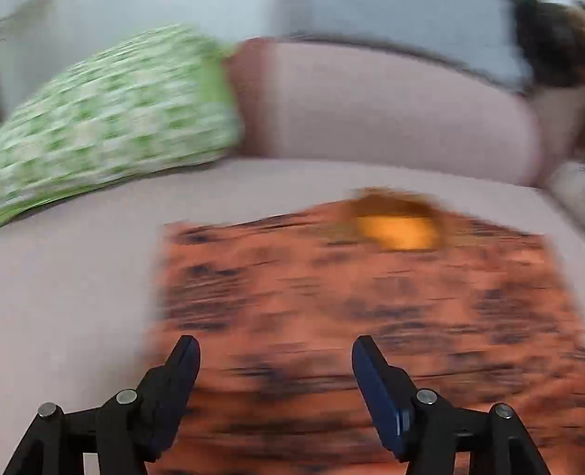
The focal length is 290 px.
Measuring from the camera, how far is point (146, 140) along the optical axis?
1.079 ft

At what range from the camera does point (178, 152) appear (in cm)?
35.0

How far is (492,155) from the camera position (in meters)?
0.524

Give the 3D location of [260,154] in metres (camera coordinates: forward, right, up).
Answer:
(0.502, -0.056, 0.149)

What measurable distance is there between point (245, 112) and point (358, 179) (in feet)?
0.787

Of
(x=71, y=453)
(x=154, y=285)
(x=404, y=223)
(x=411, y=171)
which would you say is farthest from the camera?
(x=411, y=171)

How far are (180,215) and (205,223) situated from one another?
0.038m

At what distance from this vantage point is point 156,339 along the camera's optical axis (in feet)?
0.555

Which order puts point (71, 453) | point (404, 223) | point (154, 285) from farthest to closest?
1. point (404, 223)
2. point (154, 285)
3. point (71, 453)

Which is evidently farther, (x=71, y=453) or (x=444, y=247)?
(x=444, y=247)

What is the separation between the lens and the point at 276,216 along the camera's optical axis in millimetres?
303

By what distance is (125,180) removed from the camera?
1.201 ft

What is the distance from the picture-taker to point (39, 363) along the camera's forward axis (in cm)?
13.3

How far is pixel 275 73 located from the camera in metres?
0.492

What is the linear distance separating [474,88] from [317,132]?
43.0 cm

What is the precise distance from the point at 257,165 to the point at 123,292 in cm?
30.4

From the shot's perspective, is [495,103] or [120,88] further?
[495,103]

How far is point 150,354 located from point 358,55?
0.617 m

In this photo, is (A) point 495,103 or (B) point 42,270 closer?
(B) point 42,270

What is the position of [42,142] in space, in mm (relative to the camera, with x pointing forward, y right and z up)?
(277, -348, 149)

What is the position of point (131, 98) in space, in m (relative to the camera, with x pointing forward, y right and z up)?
(0.322, -0.218, 0.200)

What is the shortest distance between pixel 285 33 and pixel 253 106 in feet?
1.004

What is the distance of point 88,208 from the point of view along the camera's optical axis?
33.0 centimetres
